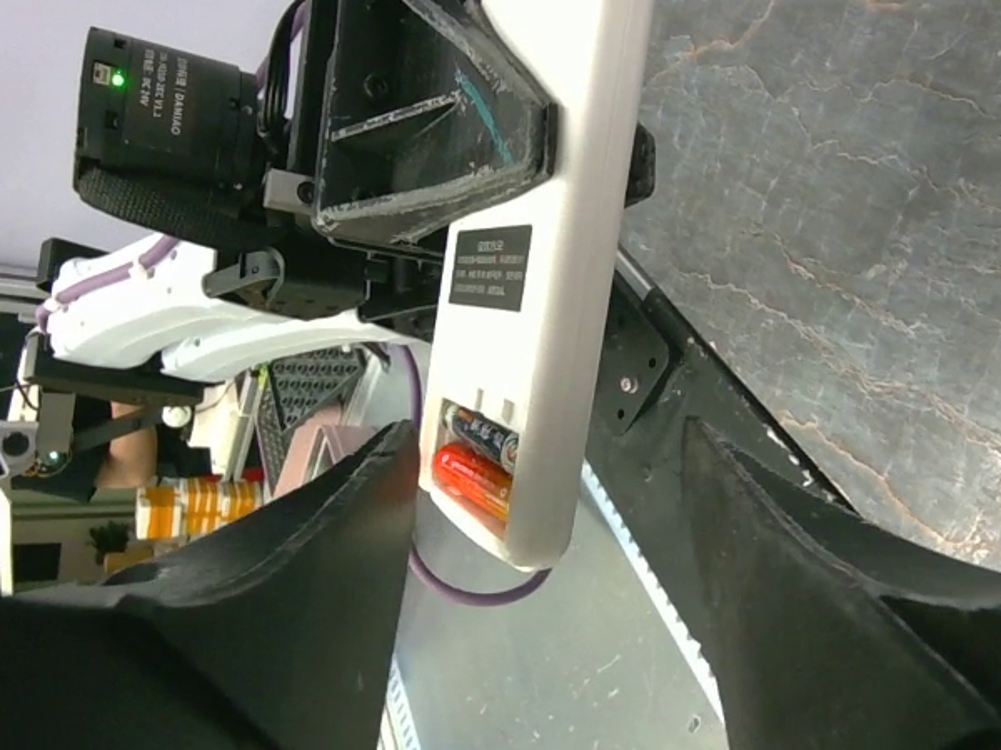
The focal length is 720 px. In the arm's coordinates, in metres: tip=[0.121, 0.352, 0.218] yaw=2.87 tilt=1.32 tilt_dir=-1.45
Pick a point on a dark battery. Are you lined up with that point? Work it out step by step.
Dark battery: pixel (482, 432)
Spot straight below the gripper: (548, 434)
Offset right in the picture ≈ -0.013 m
Offset up in the picture ≈ 0.001 m
Picture right, in the arm's axes = (cos(yaw), sin(yaw)) = (cos(2.87), sin(2.87)) = (-0.963, 0.268)
Picture up, in the arm's axes = (-sin(yaw), cos(yaw)) = (-0.268, -0.963)
Move = offset right × picture right + offset up × picture up = -0.013 × (-0.963, 0.268) + 0.001 × (-0.268, -0.963) = (0.012, -0.004) m
New position = tip + move = (0.121, 0.352) + (0.012, -0.004) = (0.133, 0.348) m
Distance to move = √(0.012² + (-0.004)²) = 0.013 m
Lined up (within 0.02 m)? 0.013 < 0.02, so yes
